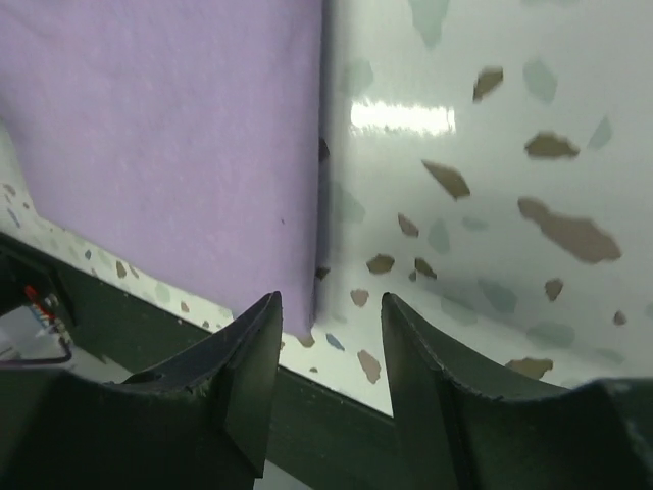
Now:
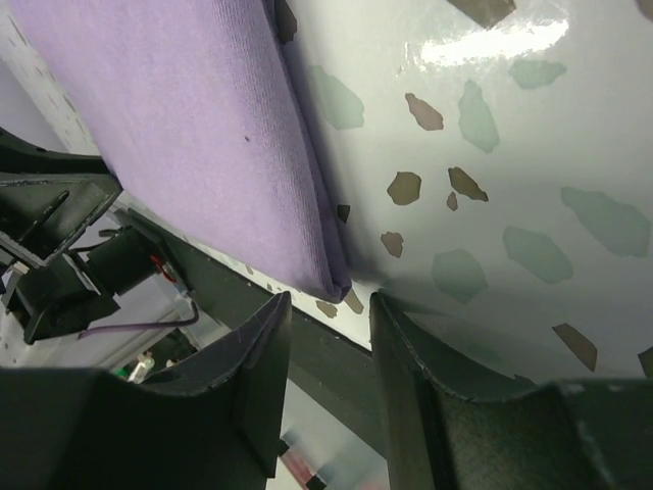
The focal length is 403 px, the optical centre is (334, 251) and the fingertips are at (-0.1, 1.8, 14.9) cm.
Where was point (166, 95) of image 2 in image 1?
[194, 169]
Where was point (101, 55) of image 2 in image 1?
[125, 122]
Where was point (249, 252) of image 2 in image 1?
[237, 296]
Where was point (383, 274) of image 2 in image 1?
[343, 318]
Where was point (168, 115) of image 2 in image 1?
[187, 183]
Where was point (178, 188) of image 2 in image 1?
[167, 236]
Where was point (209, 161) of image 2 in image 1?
[221, 224]
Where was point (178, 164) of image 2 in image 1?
[176, 219]
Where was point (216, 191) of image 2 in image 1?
[219, 247]
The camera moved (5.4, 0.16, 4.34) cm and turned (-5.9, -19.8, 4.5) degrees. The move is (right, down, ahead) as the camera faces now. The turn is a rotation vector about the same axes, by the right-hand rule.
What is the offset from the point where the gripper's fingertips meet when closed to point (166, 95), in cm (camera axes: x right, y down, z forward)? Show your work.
Same point in image 1: (194, 169)
Lens distortion: small
With the camera's turn undone = (194, 169) rotated by (5.9, 19.8, -4.5) degrees = (330, 136)
Parallax in x = 330 - 166 = 164 px
Pixels from centre = 330 - 334 = -4 px
Depth = (focal length * move right - pixels from centre * move ahead) / parallax = (403 * 5.4 - (-4) * 4.34) / 164 = (2176.2 - (-17.36)) / 164 = 2193.56 / 164 = 13.4 cm
Right of the camera = (x - centre x) * depth / focal length = (166 - 334) * 13.4 / 403 = -5.6 cm
Down from the camera = (y - centre y) * depth / focal length = (95 - 251) * 13.4 / 403 = -5.2 cm
From the fingertips = (right, down, depth) - fingertips = (-5.6, -5.2, 13.4) - (-0.1, 1.8, 14.9) = (-5.5, -7.0, -1.5) cm
Between the fingers? no
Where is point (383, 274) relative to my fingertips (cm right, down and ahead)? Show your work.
Same point in image 1: (343, 318)
Lens distortion: small
With the camera's turn undone = (343, 318) rotated by (5.9, 19.8, -4.5) degrees = (492, 272)
Parallax in x = 492 - 383 = 109 px
Pixels from centre = 492 - 334 = 158 px
Depth = (focal length * move right - pixels from centre * move ahead) / parallax = (403 * 5.4 - 158 * 4.34) / 109 = (2176.2 - 685.72) / 109 = 1490.48 / 109 = 13.7 cm
Right of the camera = (x - centre x) * depth / focal length = (383 - 334) * 13.7 / 403 = 1.7 cm
Down from the camera = (y - centre y) * depth / focal length = (274 - 251) * 13.7 / 403 = 0.8 cm
From the fingertips = (right, down, depth) - fingertips = (1.7, 0.8, 13.7) - (-0.1, 1.8, 14.9) = (1.8, -1.0, -1.2) cm
Between the fingers? maybe
